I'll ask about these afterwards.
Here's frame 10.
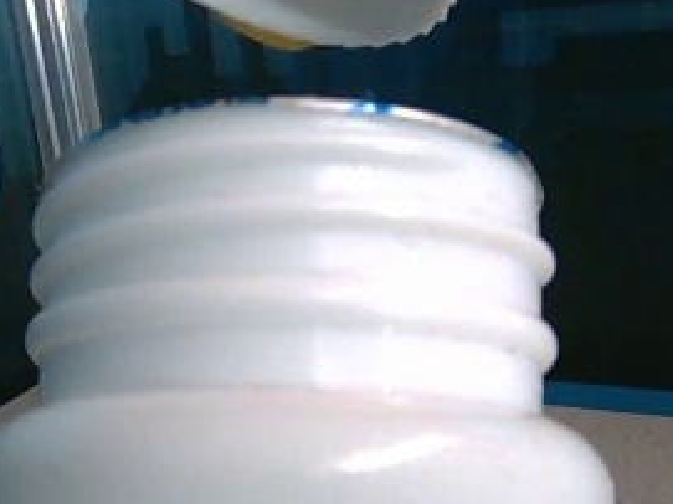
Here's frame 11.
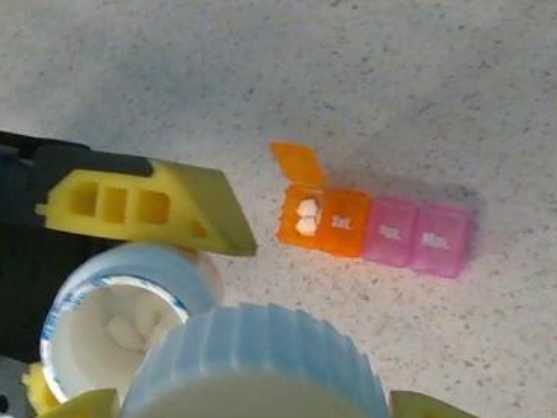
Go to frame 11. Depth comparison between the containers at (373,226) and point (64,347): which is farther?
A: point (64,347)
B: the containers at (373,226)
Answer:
B: the containers at (373,226)
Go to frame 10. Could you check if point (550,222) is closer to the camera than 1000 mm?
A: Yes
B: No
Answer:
A: Yes
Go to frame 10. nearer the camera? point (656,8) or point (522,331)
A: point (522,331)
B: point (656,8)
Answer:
A: point (522,331)
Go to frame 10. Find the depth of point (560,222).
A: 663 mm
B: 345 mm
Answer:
A: 663 mm
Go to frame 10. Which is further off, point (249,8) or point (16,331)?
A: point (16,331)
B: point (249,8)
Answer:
A: point (16,331)
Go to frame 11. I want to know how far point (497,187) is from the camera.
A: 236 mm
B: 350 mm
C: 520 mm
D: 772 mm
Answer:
B: 350 mm
